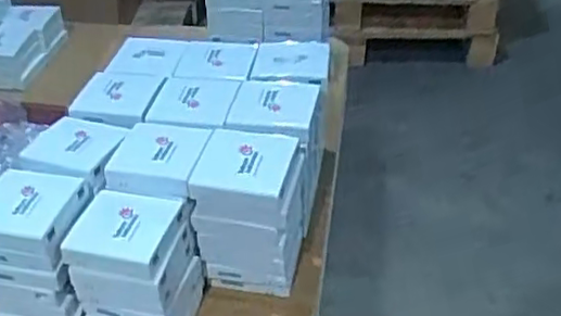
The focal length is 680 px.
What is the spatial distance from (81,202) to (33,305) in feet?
0.342

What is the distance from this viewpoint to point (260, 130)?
2.212 feet

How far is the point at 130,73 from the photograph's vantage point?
76.3 cm

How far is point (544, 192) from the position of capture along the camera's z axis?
1.975m

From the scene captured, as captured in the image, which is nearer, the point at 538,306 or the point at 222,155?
the point at 222,155

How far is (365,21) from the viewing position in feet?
8.005

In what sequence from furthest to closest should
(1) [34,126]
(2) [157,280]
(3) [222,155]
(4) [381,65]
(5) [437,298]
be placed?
(4) [381,65] → (5) [437,298] → (1) [34,126] → (3) [222,155] → (2) [157,280]

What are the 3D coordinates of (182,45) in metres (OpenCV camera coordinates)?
(-0.117, -0.135, 0.803)

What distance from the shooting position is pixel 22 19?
3.280ft

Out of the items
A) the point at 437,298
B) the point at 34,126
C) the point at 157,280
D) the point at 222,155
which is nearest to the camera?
the point at 157,280

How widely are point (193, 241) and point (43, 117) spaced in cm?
35.0

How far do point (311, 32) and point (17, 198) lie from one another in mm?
615

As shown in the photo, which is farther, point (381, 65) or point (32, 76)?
point (381, 65)

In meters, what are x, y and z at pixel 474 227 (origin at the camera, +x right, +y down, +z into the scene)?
(0.492, 0.177, 1.839)

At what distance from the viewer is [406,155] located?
1.852 meters

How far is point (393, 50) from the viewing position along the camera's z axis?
8.374 feet

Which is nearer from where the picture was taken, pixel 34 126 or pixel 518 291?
pixel 34 126

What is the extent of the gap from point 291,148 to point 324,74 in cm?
16.8

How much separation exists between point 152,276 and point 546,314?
55.05 inches

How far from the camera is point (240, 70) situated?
0.778m

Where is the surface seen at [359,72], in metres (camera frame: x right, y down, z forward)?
(0.280, -0.310, 2.499)

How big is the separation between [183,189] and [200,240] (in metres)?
0.069

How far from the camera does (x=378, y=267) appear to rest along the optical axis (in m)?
1.702
